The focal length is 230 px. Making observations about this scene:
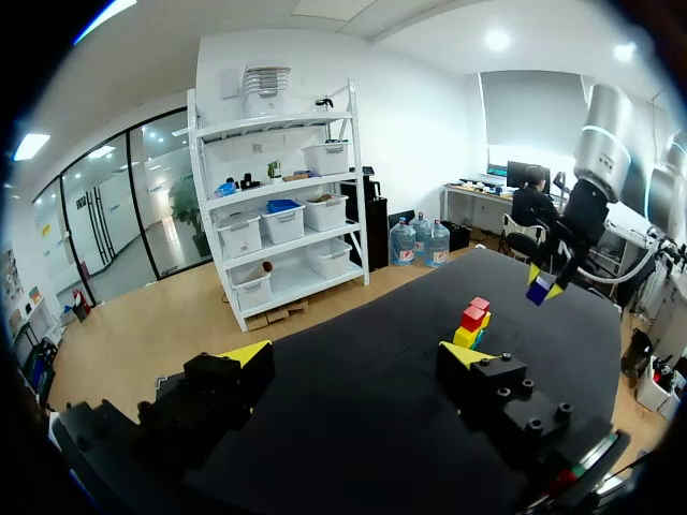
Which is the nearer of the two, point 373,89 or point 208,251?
point 373,89

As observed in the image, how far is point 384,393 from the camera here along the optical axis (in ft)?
1.11

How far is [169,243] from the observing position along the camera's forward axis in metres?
2.17

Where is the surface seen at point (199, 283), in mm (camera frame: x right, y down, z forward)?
(-1727, 241, 2092)

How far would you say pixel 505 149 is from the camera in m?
2.26

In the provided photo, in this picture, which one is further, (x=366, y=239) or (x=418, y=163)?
(x=418, y=163)

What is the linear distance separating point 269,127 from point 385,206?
1.21m

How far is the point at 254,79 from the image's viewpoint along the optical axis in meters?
0.97

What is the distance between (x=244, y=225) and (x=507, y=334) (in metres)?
1.40

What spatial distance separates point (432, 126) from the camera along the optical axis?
2237mm

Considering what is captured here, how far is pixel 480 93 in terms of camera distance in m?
2.13

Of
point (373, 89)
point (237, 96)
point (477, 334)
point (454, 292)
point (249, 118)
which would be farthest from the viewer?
point (373, 89)

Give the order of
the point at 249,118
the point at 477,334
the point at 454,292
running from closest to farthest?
the point at 477,334 → the point at 454,292 → the point at 249,118

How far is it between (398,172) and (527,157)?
181.2cm

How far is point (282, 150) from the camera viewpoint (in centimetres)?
163.9

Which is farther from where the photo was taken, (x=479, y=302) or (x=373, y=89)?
(x=373, y=89)

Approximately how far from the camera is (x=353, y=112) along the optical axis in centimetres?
134.4

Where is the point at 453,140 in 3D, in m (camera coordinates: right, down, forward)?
(1.321, -1.621, 2.473)

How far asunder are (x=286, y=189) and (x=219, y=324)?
1.16 meters

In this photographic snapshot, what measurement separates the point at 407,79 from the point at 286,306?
2.64 m

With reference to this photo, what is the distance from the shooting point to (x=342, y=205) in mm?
1630

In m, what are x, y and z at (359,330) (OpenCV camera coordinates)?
(0.012, 0.153, 0.487)

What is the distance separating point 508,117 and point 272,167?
2.96 metres
